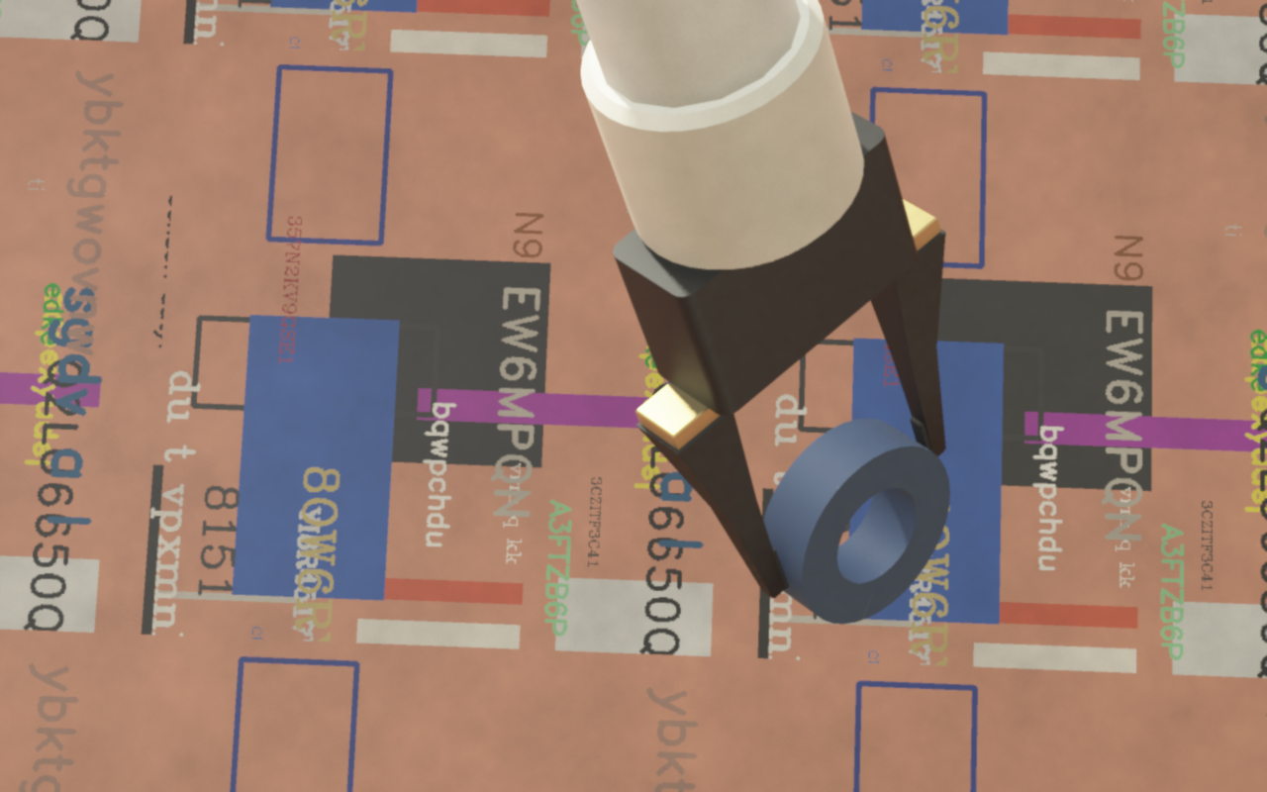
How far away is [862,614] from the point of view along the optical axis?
0.886 m

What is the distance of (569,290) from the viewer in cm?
178.2

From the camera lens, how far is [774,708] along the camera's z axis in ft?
5.687

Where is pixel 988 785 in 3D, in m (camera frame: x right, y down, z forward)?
(0.209, 0.229, 1.725)

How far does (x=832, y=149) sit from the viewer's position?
2.467 feet

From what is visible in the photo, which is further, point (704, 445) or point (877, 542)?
point (877, 542)

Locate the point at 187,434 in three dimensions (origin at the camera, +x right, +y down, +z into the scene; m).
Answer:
(-0.268, 0.023, 1.764)

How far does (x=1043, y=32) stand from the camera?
1.815 metres

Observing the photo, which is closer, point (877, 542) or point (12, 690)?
point (877, 542)

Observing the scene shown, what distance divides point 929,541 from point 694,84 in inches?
8.67

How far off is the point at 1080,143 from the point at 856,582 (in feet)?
3.180

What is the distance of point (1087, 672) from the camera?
173.8 cm

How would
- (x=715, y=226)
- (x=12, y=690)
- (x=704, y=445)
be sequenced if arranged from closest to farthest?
(x=715, y=226) < (x=704, y=445) < (x=12, y=690)

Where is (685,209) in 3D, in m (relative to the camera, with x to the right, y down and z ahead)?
(0.013, -0.048, 0.749)

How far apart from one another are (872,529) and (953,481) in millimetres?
873

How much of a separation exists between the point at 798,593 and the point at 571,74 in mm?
980

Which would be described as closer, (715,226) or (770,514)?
(715,226)

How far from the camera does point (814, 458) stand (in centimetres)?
86.1

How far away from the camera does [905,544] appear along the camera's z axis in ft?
2.907

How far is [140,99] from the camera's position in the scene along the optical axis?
1805mm

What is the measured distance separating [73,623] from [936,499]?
3.156 feet

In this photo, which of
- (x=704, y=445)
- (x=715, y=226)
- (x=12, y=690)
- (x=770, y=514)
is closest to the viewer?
(x=715, y=226)

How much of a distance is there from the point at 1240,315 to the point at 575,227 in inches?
16.06
